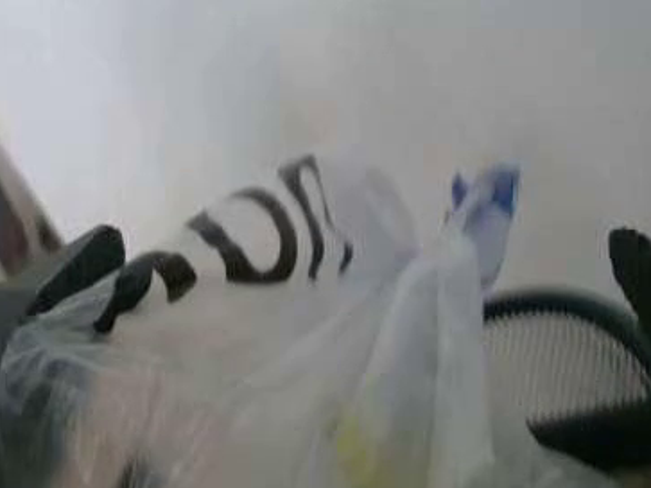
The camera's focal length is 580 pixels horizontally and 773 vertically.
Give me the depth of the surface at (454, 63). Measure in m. approximately 0.440 meters
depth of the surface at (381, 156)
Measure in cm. approximately 51.1 centimeters
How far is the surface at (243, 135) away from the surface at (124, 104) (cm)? approximately 17.5 centimeters
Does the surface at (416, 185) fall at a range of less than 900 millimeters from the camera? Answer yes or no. yes
